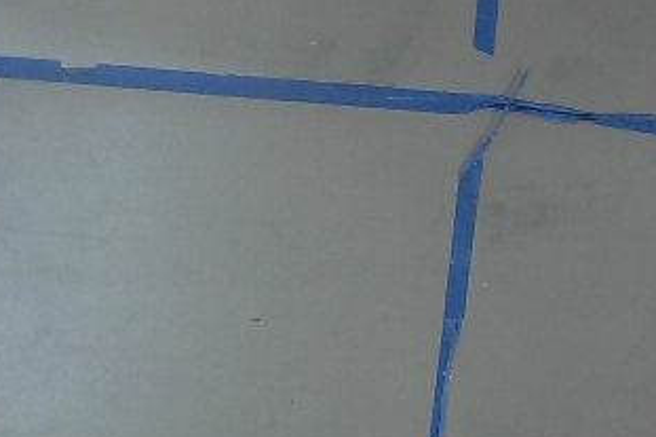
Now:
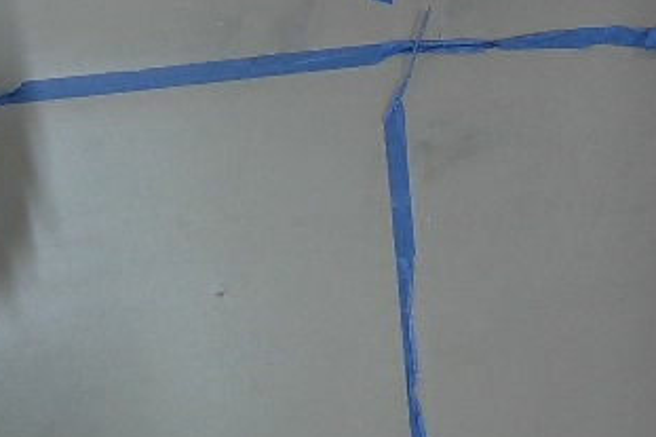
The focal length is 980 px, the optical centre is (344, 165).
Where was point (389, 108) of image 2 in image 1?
[467, 162]
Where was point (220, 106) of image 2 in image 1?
[295, 127]
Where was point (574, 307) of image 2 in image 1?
[618, 403]
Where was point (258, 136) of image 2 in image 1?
[328, 165]
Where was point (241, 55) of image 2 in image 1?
[328, 79]
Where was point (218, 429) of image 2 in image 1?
out of view
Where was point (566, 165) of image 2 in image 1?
[639, 256]
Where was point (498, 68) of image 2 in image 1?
[589, 143]
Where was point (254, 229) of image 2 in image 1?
[305, 259]
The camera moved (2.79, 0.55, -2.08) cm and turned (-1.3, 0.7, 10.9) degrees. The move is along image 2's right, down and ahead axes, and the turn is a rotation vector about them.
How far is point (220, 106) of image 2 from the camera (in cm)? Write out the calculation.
Same point in image 1: (295, 127)
Lens distortion: small
Without the rotation = (295, 127) rotated by (1.3, -0.7, -10.9) degrees = (275, 116)
Parallax in x = 275 - 220 = 55 px
Pixels from centre = 275 - 344 = -69 px
Depth = (focal length * move right - pixels from centre * move ahead) / parallax = (980 * 2.79 - (-69) * (-2.08)) / 55 = (2734.2 - 143.52) / 55 = 2590.68 / 55 = 47.1 cm
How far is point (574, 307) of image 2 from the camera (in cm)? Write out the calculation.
Same point in image 1: (618, 403)
Lens distortion: small
Without the rotation = (618, 403) rotated by (1.3, -0.7, -10.9) degrees = (642, 325)
Parallax in x = 642 - 574 = 68 px
Pixels from centre = 642 - 344 = 298 px
Depth = (focal length * move right - pixels from centre * move ahead) / parallax = (980 * 2.79 - 298 * (-2.08)) / 68 = (2734.2 - (-619.84)) / 68 = 3354.04 / 68 = 49.3 cm
